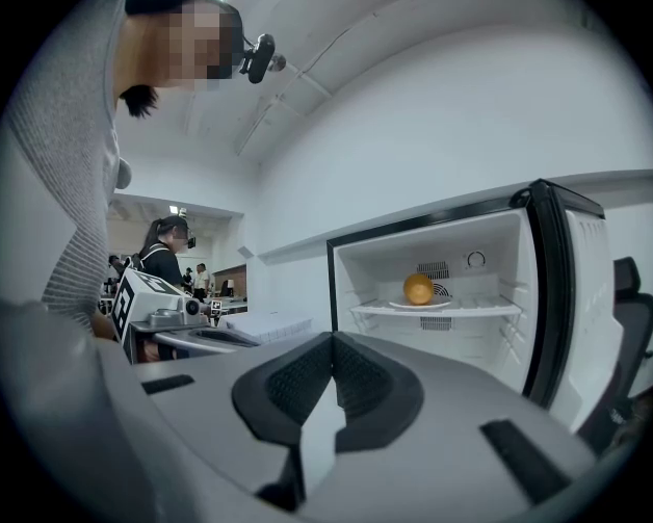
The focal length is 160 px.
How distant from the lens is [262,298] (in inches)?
79.77

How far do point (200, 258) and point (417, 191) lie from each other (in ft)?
21.480

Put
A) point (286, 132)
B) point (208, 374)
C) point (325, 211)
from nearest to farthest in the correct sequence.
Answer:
point (208, 374) → point (325, 211) → point (286, 132)

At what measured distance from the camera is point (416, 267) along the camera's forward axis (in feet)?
1.462

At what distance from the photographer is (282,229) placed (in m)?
1.729

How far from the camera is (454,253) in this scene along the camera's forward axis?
37.4 centimetres

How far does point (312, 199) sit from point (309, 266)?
0.639 metres

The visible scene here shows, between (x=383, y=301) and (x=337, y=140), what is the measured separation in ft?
4.718

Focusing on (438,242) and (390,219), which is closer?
(438,242)

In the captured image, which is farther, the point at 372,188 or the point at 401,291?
the point at 372,188

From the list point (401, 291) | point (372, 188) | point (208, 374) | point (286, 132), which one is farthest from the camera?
point (286, 132)

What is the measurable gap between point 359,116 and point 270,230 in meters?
1.574

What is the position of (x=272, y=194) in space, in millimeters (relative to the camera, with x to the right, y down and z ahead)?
(-725, -894, 1963)

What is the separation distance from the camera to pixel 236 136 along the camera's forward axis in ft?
6.575

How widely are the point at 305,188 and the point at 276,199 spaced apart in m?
0.592

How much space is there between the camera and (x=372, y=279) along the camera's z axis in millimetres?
490

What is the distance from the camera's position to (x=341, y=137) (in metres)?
1.182

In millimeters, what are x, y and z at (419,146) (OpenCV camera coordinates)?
(566, -702, 737)

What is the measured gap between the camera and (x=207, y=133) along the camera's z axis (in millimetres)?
1765

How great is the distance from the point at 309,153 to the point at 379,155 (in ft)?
2.907

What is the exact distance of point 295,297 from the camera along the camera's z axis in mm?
1593

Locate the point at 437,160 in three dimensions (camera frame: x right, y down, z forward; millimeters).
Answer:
(622, -565, 676)

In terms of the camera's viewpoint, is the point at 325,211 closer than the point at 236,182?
Yes
